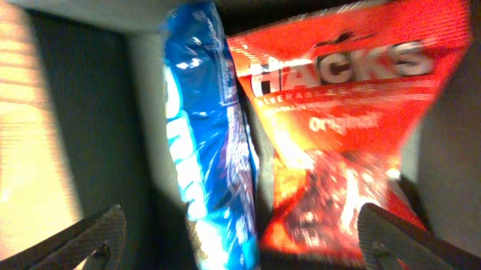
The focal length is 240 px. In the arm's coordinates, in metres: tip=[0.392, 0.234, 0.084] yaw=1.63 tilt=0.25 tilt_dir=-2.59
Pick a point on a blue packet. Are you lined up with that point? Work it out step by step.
Blue packet: at (206, 128)
Where the gripper would land: (251, 164)
Offset right in the picture ≈ -0.024 m
Offset up in the picture ≈ 0.028 m
Picture right, in the arm's axes = (cos(yaw), sin(yaw)) = (cos(1.63), sin(1.63)) = (-0.059, 0.998)
Picture up, in the arm's axes = (-sin(yaw), cos(yaw)) = (-0.998, -0.059)
Move = offset right × picture right + offset up × picture up = -0.024 × (-0.059, 0.998) + 0.028 × (-0.998, -0.059) = (-0.027, -0.026) m
New position = tip + move = (0.392, 0.234) + (-0.027, -0.026) = (0.365, 0.208) m
Distance to move = √((-0.027)² + (-0.026)²) = 0.037 m
Lined up (within 0.02 m)? 0.037 ≥ 0.02, so no
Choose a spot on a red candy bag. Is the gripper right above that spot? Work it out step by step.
Red candy bag: at (344, 70)
Where the gripper would land: (251, 164)
Offset right in the picture ≈ 0.050 m
Offset up in the picture ≈ 0.061 m
Picture right, in the arm's axes = (cos(yaw), sin(yaw)) = (cos(1.63), sin(1.63)) = (-0.059, 0.998)
Picture up, in the arm's axes = (-sin(yaw), cos(yaw)) = (-0.998, -0.059)
Move = offset right × picture right + offset up × picture up = 0.050 × (-0.059, 0.998) + 0.061 × (-0.998, -0.059) = (-0.064, 0.046) m
New position = tip + move = (0.392, 0.234) + (-0.064, 0.046) = (0.328, 0.280) m
Distance to move = √((-0.064)² + 0.046²) = 0.079 m
Lined up (within 0.02 m)? 0.079 ≥ 0.02, so no
